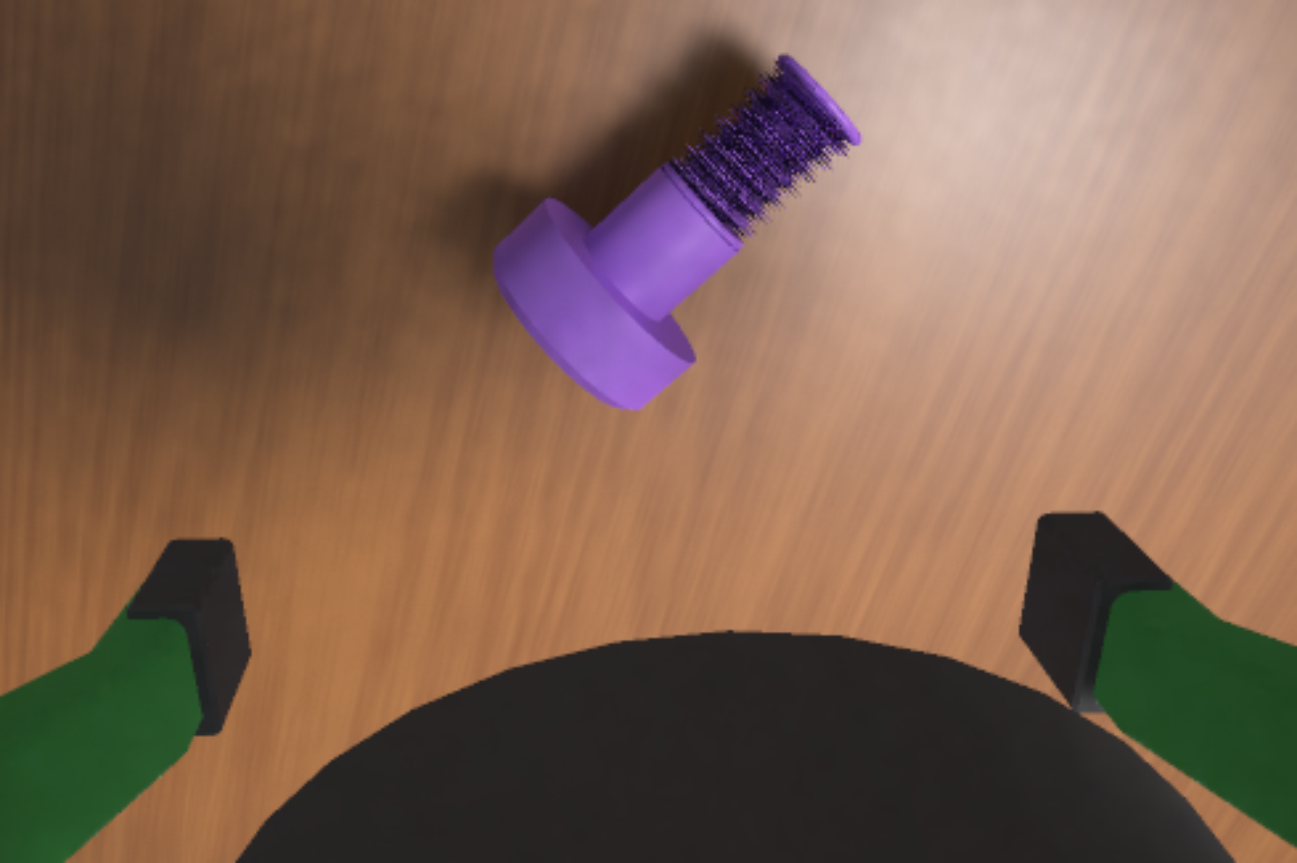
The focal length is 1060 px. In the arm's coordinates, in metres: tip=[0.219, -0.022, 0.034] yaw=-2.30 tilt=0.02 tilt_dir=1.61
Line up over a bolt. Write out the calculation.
Bolt: at (663, 242)
Going straight down, the gripper lands at: (599, 342)
Error right in the picture ≈ 0.010 m
Error up in the picture ≈ 0.028 m
Picture right, in the arm's axes = (cos(yaw), sin(yaw)) = (cos(-2.30), sin(-2.30)) = (-0.666, -0.746)
Picture up, in the arm's axes = (-sin(yaw), cos(yaw)) = (0.746, -0.666)
Move = error right × picture right + error up × picture up = 0.010 × (-0.666, -0.746) + 0.028 × (0.746, -0.666) = (0.014, -0.026) m
New position = tip + move = (0.219, -0.022) + (0.014, -0.026) = (0.233, -0.048) m
Length of the move = √(0.014² + (-0.026)²) = 0.030 m
Lined up before moving (within 0.02 m)? 0.030 ≥ 0.02, so no
